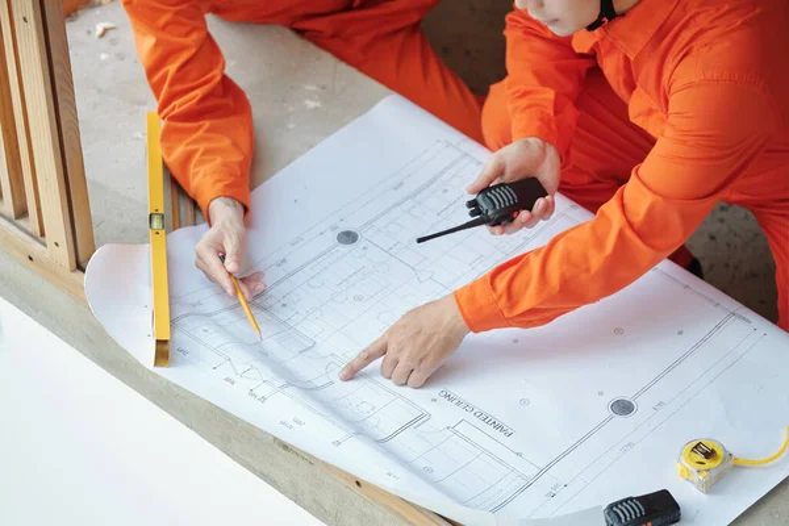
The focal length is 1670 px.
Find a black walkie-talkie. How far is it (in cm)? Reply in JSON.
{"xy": [497, 205], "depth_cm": 231.2}
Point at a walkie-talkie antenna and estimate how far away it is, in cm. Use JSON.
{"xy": [455, 229], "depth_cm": 232.9}
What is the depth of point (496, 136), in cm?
261.6
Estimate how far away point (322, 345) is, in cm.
227.4
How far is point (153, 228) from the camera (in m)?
2.360
